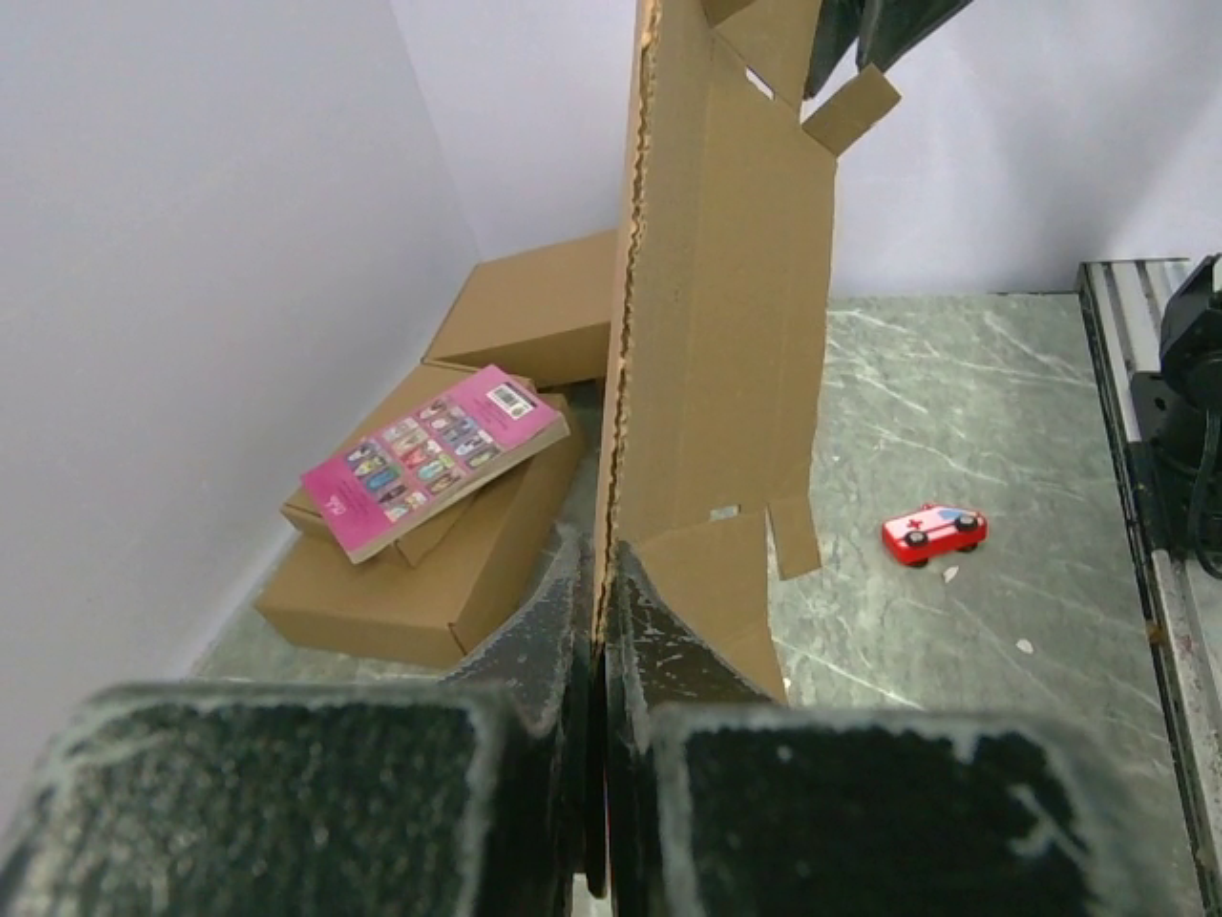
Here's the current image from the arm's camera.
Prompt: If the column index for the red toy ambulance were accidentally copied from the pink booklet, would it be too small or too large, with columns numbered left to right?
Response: too small

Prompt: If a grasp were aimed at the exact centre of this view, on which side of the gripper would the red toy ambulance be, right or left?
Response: right

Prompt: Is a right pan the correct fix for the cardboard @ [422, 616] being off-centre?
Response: no

